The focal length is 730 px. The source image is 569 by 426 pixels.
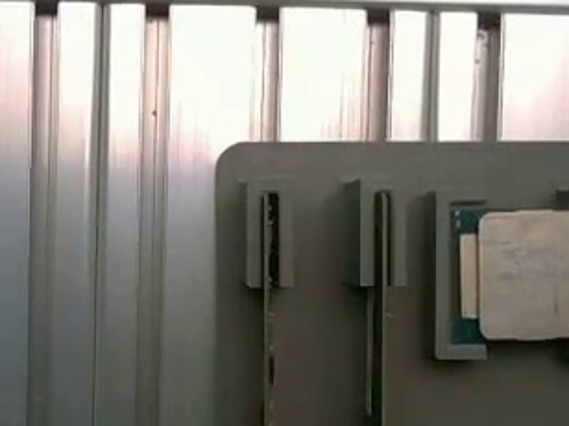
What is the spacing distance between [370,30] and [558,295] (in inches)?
4.48

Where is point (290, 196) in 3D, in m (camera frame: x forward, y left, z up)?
(0.238, -0.001, 0.005)

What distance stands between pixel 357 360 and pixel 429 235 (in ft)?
0.164

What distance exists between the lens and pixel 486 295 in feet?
0.825

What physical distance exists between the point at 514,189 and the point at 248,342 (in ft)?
0.353

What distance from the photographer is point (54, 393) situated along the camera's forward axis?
25.1cm

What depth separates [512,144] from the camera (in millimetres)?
269

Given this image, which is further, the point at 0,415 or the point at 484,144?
the point at 484,144

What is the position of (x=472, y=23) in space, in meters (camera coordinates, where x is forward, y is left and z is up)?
(0.278, -0.066, 0.068)

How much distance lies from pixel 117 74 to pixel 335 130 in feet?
0.265

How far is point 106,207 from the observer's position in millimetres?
258

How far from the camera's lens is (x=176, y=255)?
259 mm

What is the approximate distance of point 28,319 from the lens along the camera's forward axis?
0.826ft

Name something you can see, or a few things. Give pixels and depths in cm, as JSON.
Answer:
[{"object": "slotted ram", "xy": [268, 366], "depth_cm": 23.1}]

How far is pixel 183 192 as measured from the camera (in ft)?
0.855

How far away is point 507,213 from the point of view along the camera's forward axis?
9.94 inches
